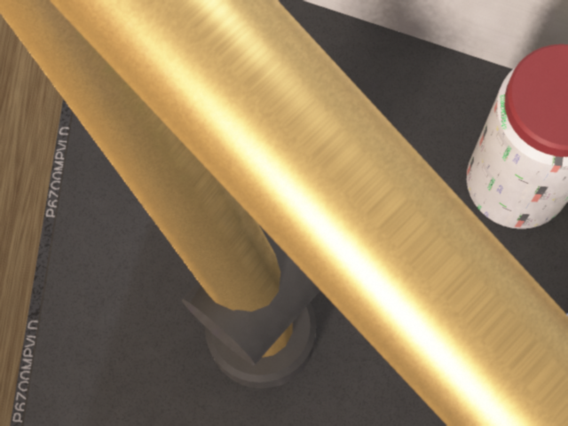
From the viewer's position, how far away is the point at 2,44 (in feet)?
4.135

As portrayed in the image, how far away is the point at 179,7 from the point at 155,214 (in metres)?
0.236

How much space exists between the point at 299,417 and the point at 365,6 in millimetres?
302

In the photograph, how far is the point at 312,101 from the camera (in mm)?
249

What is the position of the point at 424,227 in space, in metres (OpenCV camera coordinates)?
(0.034, 0.004, 0.250)

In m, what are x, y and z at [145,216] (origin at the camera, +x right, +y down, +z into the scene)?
(-0.099, 0.003, 0.739)

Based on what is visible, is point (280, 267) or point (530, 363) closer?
point (530, 363)

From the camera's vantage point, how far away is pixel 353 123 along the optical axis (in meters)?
0.252

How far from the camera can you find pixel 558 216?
0.733 m

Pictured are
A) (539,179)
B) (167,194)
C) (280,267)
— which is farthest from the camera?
(539,179)

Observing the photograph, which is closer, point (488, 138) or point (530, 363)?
point (530, 363)

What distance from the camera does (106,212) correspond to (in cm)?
74.1

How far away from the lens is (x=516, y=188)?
657mm

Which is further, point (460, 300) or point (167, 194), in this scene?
point (167, 194)

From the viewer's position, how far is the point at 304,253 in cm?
25.7

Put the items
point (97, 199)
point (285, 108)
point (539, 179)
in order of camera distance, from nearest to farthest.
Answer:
point (285, 108), point (539, 179), point (97, 199)

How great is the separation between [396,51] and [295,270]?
26.6cm

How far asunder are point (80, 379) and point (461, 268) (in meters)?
0.498

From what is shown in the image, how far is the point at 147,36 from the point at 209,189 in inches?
8.70

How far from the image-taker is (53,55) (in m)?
0.367

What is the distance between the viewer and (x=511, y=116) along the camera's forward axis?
1.969ft

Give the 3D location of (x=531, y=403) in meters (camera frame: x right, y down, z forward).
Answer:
(0.060, 0.046, 0.252)

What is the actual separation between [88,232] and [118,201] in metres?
0.031
